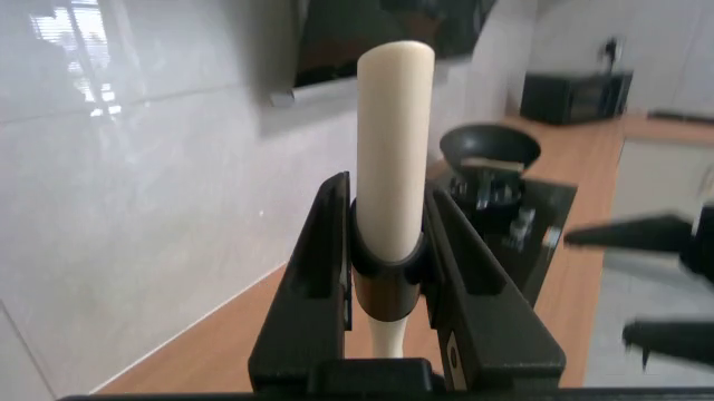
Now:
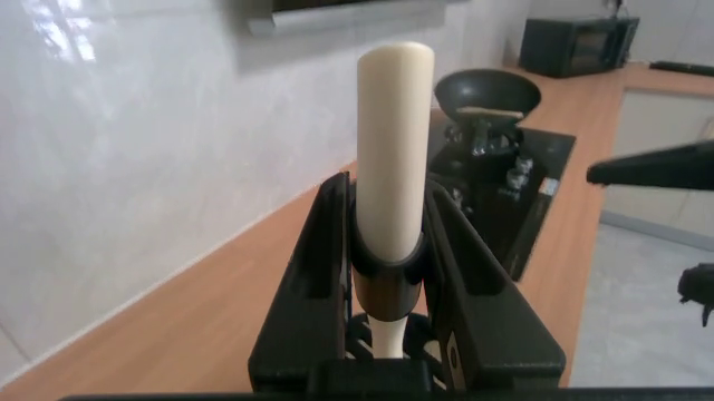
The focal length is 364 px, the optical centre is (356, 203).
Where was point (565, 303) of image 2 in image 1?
[570, 352]
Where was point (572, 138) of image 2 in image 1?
[574, 187]
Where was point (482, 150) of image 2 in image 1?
[486, 202]
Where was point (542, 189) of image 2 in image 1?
[546, 240]
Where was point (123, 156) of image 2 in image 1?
[156, 214]
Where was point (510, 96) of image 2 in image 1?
[511, 149]
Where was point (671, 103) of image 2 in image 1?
[670, 150]
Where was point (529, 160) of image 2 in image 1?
[532, 211]
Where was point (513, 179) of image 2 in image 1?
[516, 230]
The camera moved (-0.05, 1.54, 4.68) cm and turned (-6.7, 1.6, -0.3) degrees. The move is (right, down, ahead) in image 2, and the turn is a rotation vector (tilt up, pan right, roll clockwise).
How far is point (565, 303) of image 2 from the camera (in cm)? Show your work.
In image 1: (570, 352)
Lens distortion: small
Without the rotation = (570, 352) rotated by (6.7, -1.6, 0.3) degrees = (548, 304)
Parallax in x = 548 - 565 = -17 px
Pixels from centre = 548 - 356 = 192 px
Depth = (focal length * move right - pixels from centre * move ahead) / parallax = (364 * (-0.05) - 192 * 4.68) / (-17) = (-18.2 - 898.56) / (-17) = -916.76 / (-17) = 53.9 cm
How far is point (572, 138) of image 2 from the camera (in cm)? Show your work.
In image 1: (574, 187)
Lens distortion: small
Without the rotation = (574, 187) rotated by (6.7, -1.6, 0.3) degrees = (563, 146)
Parallax in x = 563 - 572 = -9 px, too small to triangulate
Estimated depth ~ 101.1 cm
